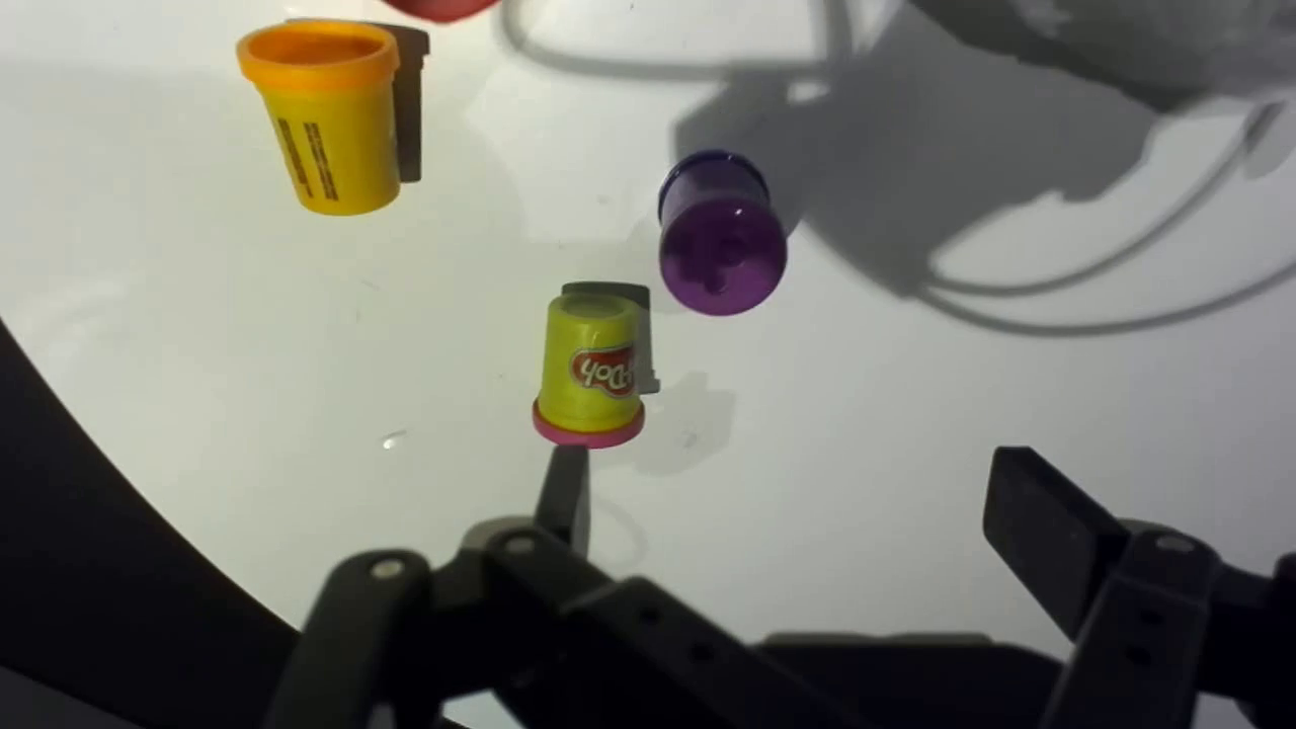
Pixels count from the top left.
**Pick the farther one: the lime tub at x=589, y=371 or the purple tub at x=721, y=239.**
the lime tub

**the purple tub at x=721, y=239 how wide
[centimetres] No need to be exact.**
roughly 4 centimeters

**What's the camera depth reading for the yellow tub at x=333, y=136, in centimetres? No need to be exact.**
roughly 25 centimeters

